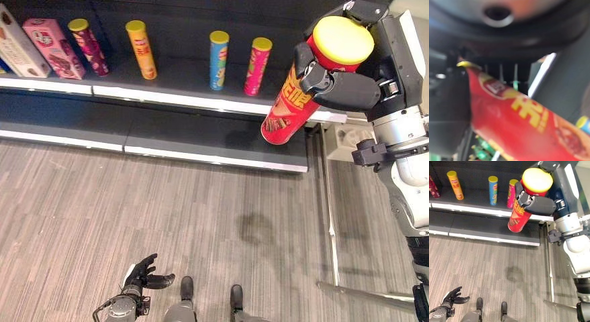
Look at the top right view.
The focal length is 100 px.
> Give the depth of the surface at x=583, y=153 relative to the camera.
6.3 centimeters.
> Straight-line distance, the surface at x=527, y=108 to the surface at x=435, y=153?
6.4 centimeters.
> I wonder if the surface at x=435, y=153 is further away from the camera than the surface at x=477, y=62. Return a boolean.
False
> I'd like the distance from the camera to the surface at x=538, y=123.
6.9 centimeters.
